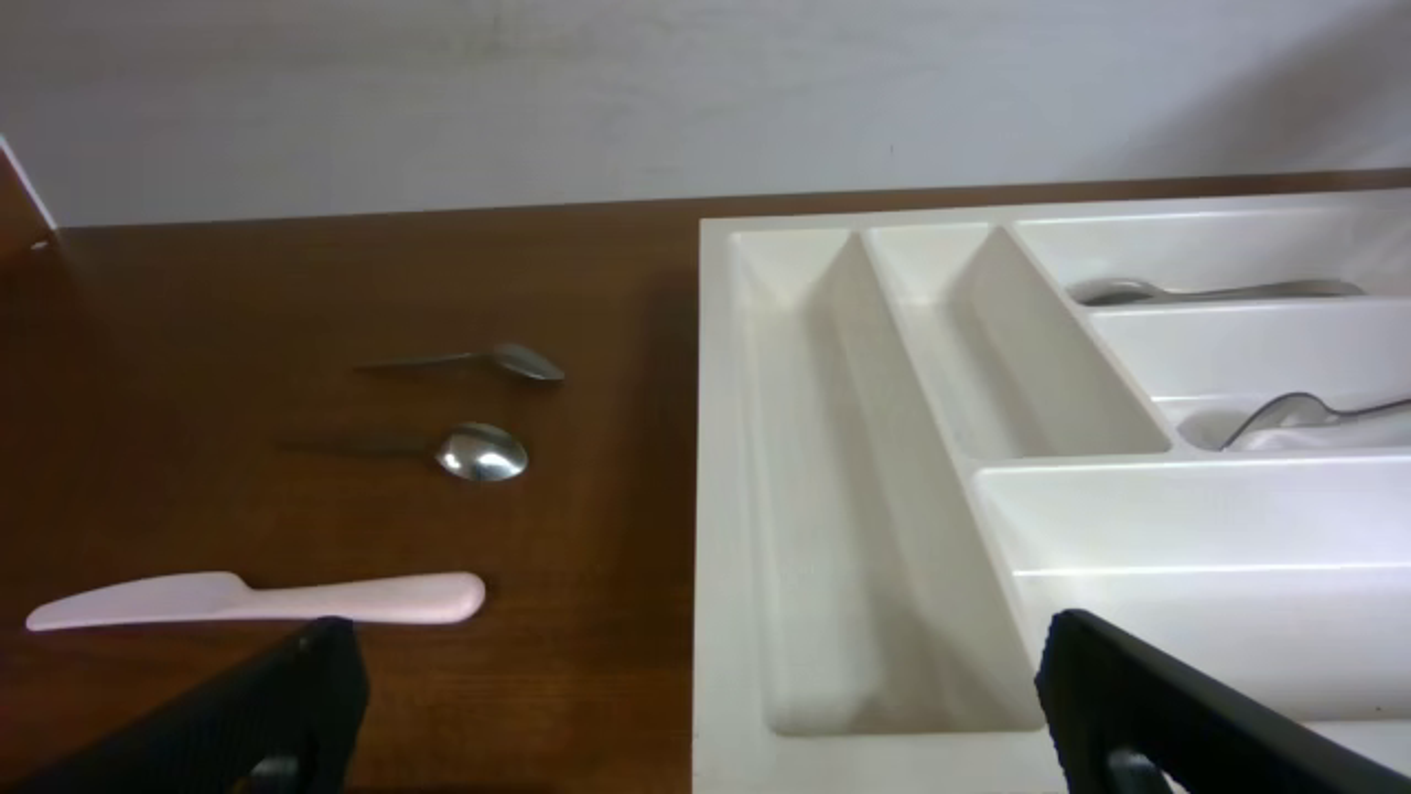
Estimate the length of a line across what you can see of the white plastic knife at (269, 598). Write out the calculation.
Actual size: about 17.5 cm
Endpoints: (49, 602), (483, 595)
Size in pixels = sqrt((483 - 49)^2 + (602 - 595)^2) = 434 px
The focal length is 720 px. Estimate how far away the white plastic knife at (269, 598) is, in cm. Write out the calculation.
Distance = focal length * actual size / size in pixels = 720 * 17.5 / 434 = 29.0 cm
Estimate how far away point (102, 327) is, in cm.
46.2
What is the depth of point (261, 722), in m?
0.074
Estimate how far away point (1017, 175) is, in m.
0.564
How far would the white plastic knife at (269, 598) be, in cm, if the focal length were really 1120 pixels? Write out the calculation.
Distance = focal length * actual size / size in pixels = 1120 * 17.5 / 434 = 45.2 cm
